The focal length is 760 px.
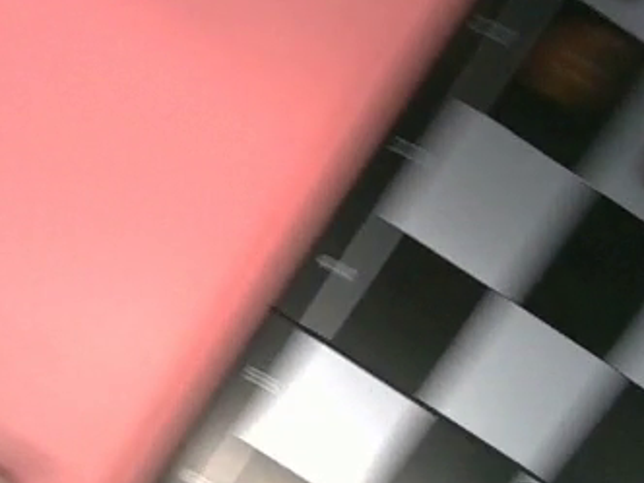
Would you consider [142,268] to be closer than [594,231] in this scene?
No

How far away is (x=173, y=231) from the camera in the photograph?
193 millimetres

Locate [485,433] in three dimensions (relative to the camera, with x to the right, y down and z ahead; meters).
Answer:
(0.039, 0.046, 0.181)

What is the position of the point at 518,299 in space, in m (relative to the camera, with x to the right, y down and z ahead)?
(0.046, 0.014, 0.177)

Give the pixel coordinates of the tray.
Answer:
(96, 57)

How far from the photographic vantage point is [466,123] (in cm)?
17.4

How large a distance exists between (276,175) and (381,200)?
0.028 m

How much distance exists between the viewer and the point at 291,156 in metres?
0.187

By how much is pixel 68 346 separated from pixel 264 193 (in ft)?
0.218

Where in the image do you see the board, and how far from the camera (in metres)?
(482, 210), 0.176 metres

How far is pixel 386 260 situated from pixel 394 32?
5.4 cm

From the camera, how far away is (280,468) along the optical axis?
188 mm

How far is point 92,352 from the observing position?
0.199 meters

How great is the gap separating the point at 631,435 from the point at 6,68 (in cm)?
17.7

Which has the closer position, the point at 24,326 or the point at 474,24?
the point at 474,24

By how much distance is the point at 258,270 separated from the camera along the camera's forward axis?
0.190 metres

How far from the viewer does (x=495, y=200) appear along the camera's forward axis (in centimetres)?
17.5

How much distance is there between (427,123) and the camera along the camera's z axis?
176mm
